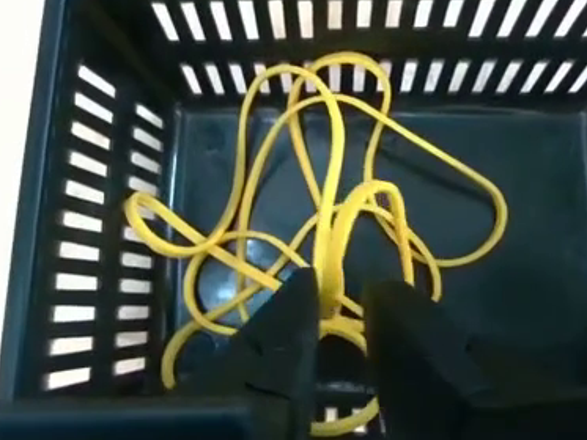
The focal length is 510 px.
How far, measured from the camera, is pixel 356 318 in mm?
145

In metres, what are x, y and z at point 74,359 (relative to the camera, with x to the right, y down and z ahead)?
(-0.049, 0.031, 0.117)

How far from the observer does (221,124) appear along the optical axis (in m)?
0.159

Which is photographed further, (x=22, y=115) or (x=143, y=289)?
(x=22, y=115)

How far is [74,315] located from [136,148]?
1.83 inches

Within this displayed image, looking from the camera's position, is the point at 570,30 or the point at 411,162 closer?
the point at 570,30

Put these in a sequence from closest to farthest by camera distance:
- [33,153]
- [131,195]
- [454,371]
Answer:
[454,371]
[33,153]
[131,195]

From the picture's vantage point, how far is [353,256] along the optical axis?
149mm

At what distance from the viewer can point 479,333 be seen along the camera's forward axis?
144 mm

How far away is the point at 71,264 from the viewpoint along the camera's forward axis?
0.116 m

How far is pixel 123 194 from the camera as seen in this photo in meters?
0.136

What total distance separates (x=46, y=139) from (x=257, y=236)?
0.205 feet

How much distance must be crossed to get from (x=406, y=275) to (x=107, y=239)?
0.264 feet

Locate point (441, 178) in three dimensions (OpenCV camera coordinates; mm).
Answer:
(44, -12, 151)

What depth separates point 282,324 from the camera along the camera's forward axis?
78 millimetres

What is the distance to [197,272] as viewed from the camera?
15.3cm

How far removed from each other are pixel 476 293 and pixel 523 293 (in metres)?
0.013
